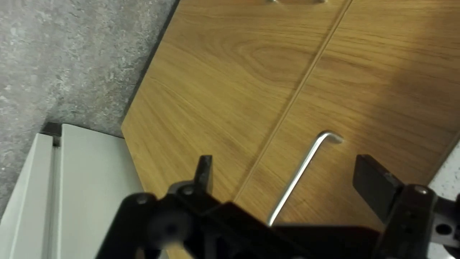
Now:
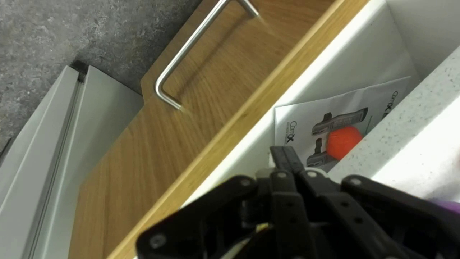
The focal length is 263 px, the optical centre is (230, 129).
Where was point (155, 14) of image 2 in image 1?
[119, 54]
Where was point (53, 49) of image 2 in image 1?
[19, 117]
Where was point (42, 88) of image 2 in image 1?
[16, 160]
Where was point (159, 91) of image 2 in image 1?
moved
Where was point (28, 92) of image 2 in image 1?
[3, 169]
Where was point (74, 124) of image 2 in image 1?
[60, 204]
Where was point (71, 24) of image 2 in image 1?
[32, 87]
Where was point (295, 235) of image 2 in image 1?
on the gripper
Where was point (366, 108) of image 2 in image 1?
hidden
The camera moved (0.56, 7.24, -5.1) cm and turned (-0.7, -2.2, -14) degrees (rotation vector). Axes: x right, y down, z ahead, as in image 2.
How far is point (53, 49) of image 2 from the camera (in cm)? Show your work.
In image 1: (19, 117)
Lens distortion: small
Corrected for the turn = (19, 117) rotated by (0.7, 2.2, 14) degrees = (44, 66)
Shift in y = 66 − 49 = 17 px
Pixels from centre = 66 − 129 = -63 px
Depth = (focal length × move down − pixels from centre × move ahead) ÷ shift = (263 × 7.24 − (-63) × (-5.1)) ÷ 17 = (1904.12 − 321.3) ÷ 17 = 1582.82 ÷ 17 = 93.1 cm
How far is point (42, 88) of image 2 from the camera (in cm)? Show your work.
In image 1: (16, 160)
Lens distortion: small
Corrected for the turn = (16, 160) rotated by (0.7, 2.2, 14) degrees = (32, 106)
Shift in y = 106 − 88 = 18 px
Pixels from centre = 106 − 129 = -23 px
Depth = (focal length × move down − pixels from centre × move ahead) ÷ shift = (263 × 7.24 − (-23) × (-5.1)) ÷ 18 = (1904.12 − 117.3) ÷ 18 = 1786.82 ÷ 18 = 99.3 cm
